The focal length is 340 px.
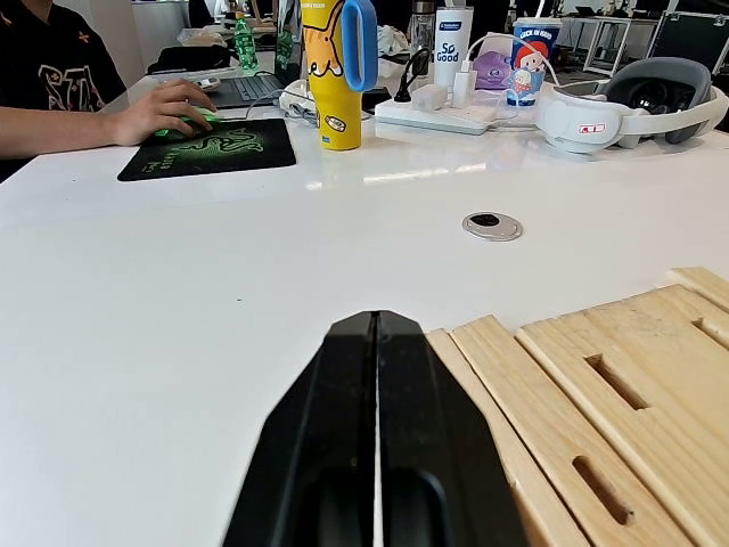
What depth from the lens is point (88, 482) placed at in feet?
0.550

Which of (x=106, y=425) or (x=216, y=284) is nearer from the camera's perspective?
(x=106, y=425)

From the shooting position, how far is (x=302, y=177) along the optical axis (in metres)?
0.474

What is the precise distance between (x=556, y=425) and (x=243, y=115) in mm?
811

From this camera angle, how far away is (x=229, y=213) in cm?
39.0

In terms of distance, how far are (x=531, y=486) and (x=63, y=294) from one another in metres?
0.355

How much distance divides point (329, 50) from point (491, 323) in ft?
1.504

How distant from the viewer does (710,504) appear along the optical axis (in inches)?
5.24

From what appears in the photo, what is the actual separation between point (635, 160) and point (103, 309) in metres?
0.669

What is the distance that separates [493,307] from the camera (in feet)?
0.858

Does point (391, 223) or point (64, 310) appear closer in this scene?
point (64, 310)

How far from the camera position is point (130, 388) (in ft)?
0.689

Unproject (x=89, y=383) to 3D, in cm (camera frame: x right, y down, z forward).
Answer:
(-17.4, 5.2, 21.3)

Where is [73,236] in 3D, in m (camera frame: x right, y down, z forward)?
(-0.306, -0.064, 0.354)

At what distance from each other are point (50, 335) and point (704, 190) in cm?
67.9

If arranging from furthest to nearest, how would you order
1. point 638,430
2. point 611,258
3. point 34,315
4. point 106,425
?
1. point 611,258
2. point 34,315
3. point 106,425
4. point 638,430

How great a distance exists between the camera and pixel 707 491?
137mm

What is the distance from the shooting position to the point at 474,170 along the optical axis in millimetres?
483

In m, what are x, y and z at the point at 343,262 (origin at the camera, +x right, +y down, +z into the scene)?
(-0.026, -0.032, 0.310)

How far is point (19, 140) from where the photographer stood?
1.736ft

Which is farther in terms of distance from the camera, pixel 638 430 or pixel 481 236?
pixel 481 236

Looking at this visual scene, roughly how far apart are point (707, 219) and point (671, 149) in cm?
24.6

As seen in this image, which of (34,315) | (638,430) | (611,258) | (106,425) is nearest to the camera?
(638,430)
